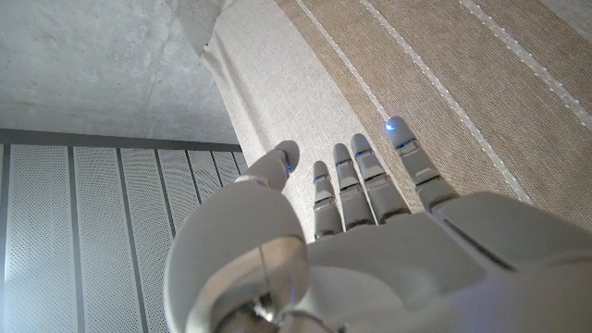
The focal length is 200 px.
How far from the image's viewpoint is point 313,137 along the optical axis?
1.918 ft

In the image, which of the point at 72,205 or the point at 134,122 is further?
the point at 134,122

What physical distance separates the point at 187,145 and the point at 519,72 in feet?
5.035

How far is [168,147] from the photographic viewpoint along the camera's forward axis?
130.6cm

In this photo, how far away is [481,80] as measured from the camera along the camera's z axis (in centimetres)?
35.5

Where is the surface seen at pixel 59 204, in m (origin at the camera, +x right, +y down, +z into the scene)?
(-1.028, 0.112, 0.888)

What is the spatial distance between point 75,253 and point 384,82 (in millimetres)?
1280

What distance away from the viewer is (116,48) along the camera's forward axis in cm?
82.8

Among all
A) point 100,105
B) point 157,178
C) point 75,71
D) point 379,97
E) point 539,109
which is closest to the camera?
point 539,109

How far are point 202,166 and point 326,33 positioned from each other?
3.790ft

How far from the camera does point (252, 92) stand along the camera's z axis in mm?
759

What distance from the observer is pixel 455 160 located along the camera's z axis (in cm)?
37.8

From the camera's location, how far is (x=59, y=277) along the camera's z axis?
800 millimetres

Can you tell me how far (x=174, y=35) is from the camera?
0.878 meters

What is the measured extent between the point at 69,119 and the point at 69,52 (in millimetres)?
348

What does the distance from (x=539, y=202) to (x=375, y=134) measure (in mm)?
278

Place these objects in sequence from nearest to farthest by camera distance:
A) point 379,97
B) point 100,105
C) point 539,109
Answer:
1. point 539,109
2. point 379,97
3. point 100,105

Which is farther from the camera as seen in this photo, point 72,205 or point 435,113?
point 72,205

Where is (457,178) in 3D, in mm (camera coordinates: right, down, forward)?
(295, 4, 377)

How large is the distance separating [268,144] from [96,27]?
29.88 inches

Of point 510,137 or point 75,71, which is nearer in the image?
point 510,137

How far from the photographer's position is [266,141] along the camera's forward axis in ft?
2.338

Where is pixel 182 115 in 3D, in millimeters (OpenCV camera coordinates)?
(-681, -337, 1221)
